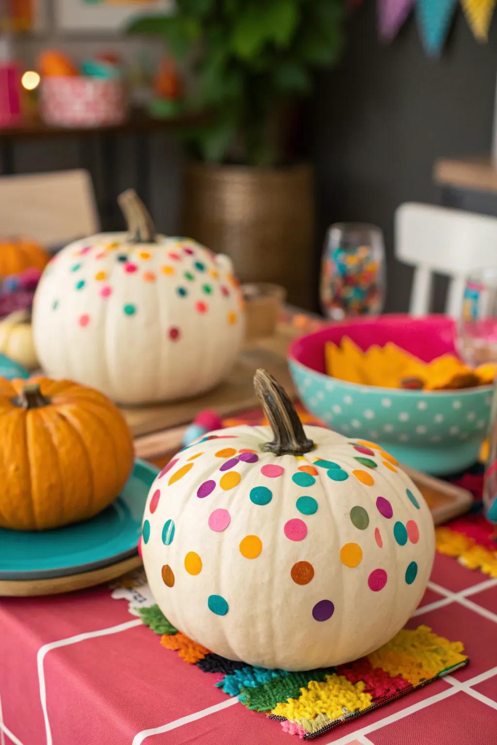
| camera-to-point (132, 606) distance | 117 cm |
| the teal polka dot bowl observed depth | 133 cm |
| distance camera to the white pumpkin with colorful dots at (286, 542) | 105 cm |
